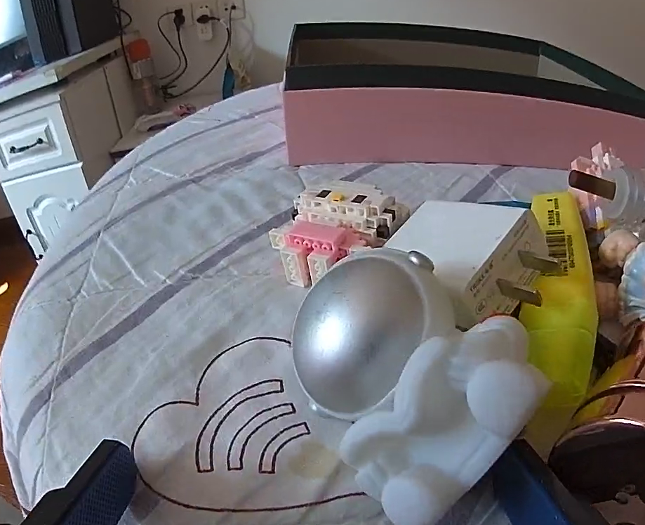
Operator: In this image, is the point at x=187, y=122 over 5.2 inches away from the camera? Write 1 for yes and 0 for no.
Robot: 1
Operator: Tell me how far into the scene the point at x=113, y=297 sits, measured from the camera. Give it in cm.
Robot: About 16.0 centimeters from the camera.
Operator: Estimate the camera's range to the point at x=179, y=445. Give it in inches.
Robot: Estimated at 4.3 inches.
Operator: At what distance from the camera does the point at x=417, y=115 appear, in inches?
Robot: The depth is 9.2 inches.
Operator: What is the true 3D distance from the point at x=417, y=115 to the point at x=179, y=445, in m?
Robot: Estimated: 0.208 meters.
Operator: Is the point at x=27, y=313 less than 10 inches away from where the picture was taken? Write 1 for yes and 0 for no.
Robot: 1
